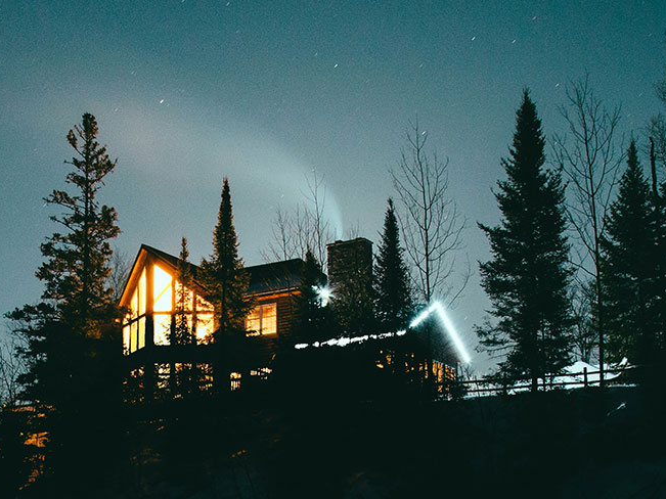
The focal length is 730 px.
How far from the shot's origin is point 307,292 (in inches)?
1084

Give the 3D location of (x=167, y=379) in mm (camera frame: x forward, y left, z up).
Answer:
(21802, 5228, -4025)

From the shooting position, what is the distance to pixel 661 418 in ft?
48.7

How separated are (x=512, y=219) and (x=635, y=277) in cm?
588

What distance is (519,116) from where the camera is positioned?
1462 inches

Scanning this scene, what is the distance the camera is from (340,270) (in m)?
33.6

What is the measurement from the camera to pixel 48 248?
89.4ft

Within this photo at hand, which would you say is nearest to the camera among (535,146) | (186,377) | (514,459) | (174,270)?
(514,459)

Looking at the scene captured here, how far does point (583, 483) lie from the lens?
1429 centimetres

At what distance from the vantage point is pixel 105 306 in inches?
1089

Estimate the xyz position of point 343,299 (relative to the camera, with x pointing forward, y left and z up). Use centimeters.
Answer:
(3246, -14, -217)

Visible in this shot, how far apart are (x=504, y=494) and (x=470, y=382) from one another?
22.2ft

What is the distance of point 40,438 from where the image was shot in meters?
18.0

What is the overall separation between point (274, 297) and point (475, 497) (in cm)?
1700

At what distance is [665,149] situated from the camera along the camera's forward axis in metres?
33.6

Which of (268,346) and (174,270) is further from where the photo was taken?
(174,270)

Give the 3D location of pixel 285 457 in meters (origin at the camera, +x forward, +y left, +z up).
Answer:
(16.91, 1.23, -4.82)

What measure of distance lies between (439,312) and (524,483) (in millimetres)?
12710

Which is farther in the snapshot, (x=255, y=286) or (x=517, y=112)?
(x=517, y=112)

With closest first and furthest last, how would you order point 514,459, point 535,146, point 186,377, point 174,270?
point 514,459, point 186,377, point 174,270, point 535,146

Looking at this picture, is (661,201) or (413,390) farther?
(661,201)

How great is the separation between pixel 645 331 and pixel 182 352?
19858 millimetres

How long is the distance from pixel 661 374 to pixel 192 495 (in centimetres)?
1004
